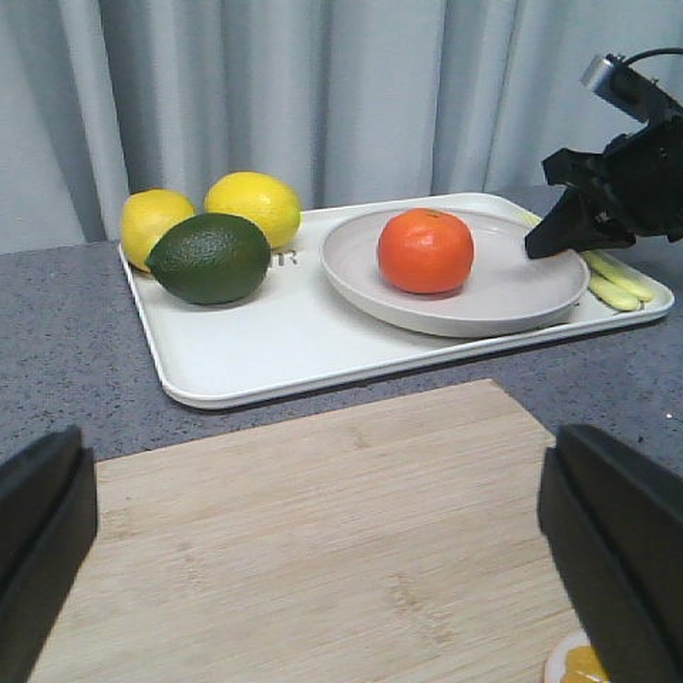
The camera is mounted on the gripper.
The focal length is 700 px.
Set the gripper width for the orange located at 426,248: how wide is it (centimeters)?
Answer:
6.9 centimeters
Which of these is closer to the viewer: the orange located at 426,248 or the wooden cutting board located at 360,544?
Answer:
the wooden cutting board
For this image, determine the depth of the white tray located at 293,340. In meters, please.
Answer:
0.466 meters
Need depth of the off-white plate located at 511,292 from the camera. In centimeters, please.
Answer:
53.6 centimeters
